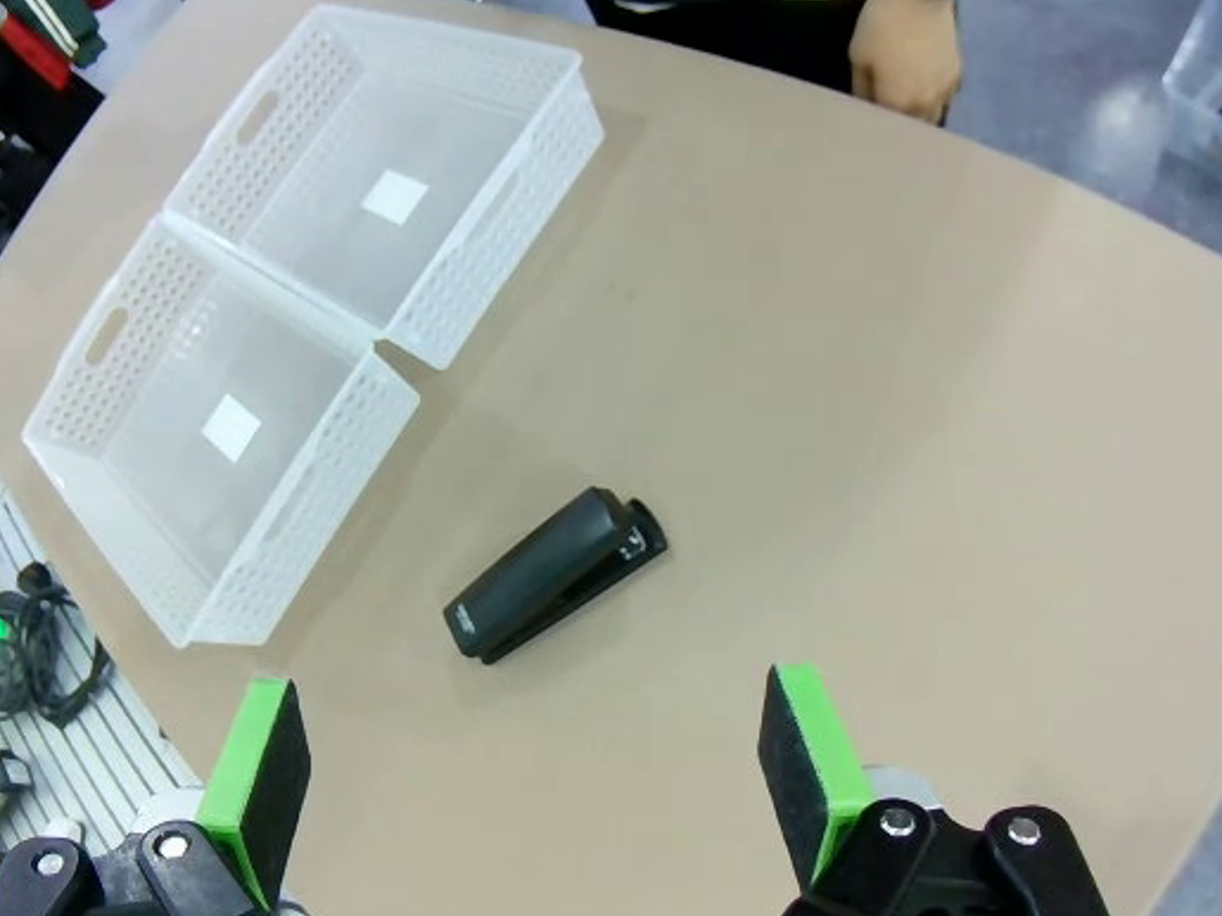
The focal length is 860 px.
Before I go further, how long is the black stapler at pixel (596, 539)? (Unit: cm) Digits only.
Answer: 11.9
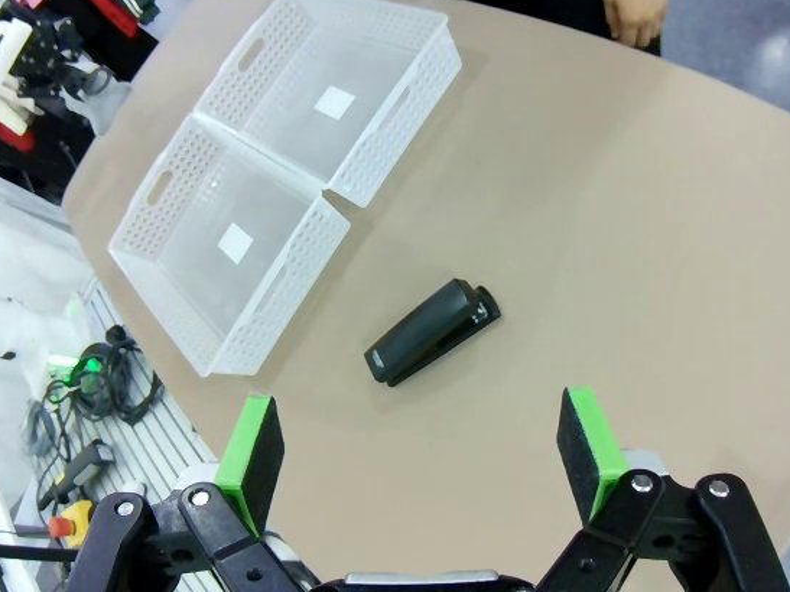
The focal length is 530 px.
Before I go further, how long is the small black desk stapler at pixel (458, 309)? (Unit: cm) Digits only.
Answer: 11.9
